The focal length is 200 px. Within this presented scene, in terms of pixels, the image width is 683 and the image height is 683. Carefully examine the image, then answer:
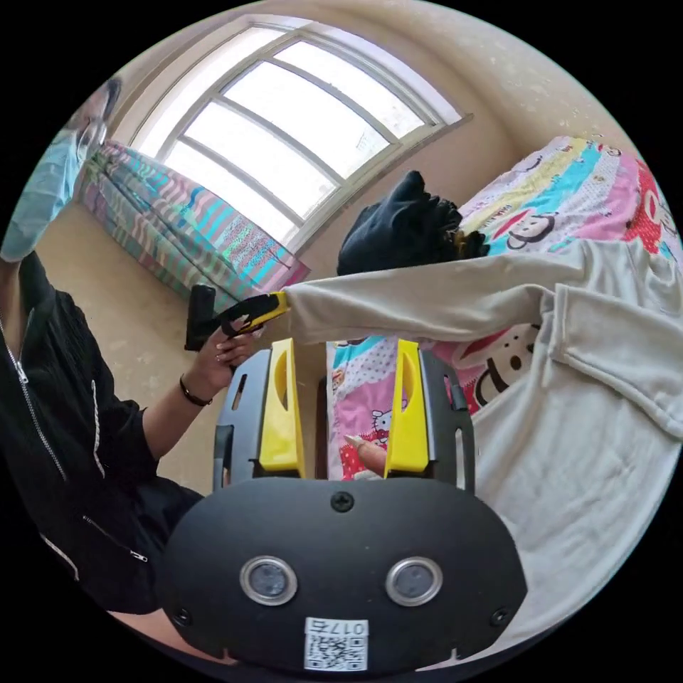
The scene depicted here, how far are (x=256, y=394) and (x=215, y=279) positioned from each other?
3.815 feet

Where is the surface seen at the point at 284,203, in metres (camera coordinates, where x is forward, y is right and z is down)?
(1.122, -0.386, -0.987)

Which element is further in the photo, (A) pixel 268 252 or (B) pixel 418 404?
(A) pixel 268 252

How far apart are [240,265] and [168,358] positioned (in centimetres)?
71.3

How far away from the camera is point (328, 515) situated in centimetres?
4.1

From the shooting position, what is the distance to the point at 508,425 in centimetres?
19.1

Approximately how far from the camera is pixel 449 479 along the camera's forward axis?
0.052 metres

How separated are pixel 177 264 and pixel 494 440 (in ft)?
4.720

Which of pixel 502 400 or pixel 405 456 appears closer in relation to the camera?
pixel 405 456

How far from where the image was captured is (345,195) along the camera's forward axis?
1.031m

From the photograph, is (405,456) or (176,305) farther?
(176,305)

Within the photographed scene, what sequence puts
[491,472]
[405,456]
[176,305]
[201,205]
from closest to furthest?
[405,456] < [491,472] < [201,205] < [176,305]

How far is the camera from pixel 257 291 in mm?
1103

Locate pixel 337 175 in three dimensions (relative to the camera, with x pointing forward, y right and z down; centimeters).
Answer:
(99.5, -2.0, -110.2)

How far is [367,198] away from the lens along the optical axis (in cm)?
98.4

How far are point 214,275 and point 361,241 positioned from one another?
95.0 centimetres

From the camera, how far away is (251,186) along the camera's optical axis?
3.359 ft

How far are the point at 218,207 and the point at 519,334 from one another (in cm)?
137.6

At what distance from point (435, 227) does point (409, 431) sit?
411 millimetres

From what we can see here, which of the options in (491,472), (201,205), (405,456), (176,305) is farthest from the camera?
(176,305)

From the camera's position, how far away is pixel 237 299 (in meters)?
1.040

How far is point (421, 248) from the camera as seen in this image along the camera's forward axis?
0.334 m

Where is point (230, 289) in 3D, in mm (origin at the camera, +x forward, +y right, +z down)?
(1004, -622, -329)
